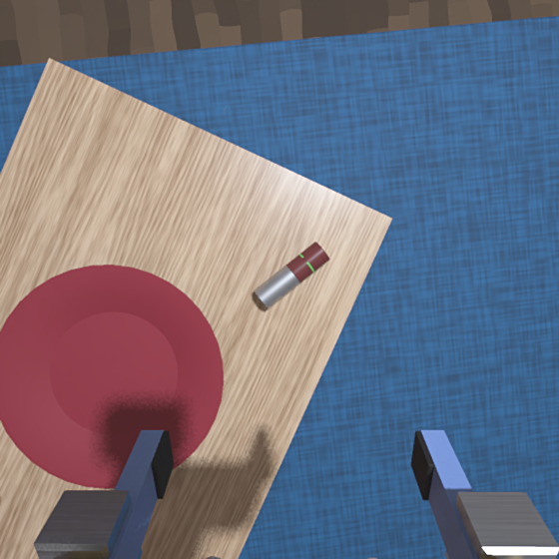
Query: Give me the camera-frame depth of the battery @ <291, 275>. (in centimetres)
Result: The battery @ <291, 275> sits about 35.6 centimetres away.
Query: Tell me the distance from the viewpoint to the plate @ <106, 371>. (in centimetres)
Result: Its depth is about 36.9 centimetres.
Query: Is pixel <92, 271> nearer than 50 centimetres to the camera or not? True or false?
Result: True
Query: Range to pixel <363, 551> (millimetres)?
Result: Maybe 399 millimetres.
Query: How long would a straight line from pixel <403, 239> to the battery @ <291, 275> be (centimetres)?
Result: They're about 11.3 centimetres apart.
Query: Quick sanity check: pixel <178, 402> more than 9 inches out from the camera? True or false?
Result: True
